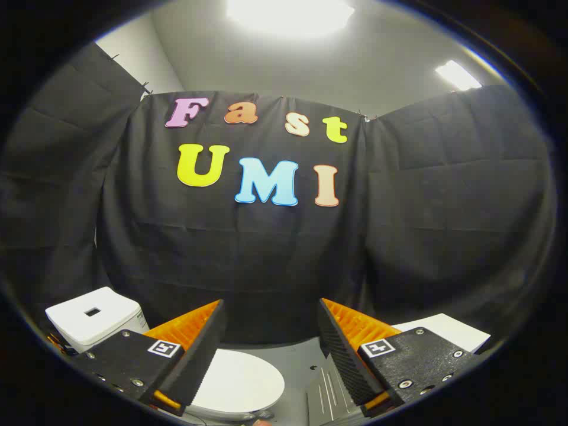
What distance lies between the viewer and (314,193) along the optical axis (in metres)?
1.20

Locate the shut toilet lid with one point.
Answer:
(242, 384)

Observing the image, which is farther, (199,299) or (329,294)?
(329,294)

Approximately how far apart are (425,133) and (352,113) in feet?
2.43

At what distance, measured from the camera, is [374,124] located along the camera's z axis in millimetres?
1210

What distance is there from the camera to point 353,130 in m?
1.34

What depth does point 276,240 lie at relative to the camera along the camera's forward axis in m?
1.11

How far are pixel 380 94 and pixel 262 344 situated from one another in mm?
3209

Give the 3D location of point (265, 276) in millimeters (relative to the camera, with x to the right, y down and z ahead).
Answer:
(-103, 423, 1068)

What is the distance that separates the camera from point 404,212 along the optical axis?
91.1cm

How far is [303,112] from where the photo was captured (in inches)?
51.68

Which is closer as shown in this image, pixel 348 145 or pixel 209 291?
pixel 209 291

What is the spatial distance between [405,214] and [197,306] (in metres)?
1.34

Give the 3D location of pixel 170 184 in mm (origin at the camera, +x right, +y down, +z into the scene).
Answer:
(-680, -202, 1020)

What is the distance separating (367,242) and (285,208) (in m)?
0.55

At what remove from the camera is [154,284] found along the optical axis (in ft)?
2.98

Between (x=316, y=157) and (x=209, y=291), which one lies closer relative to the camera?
(x=209, y=291)

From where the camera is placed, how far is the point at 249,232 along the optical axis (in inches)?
42.57
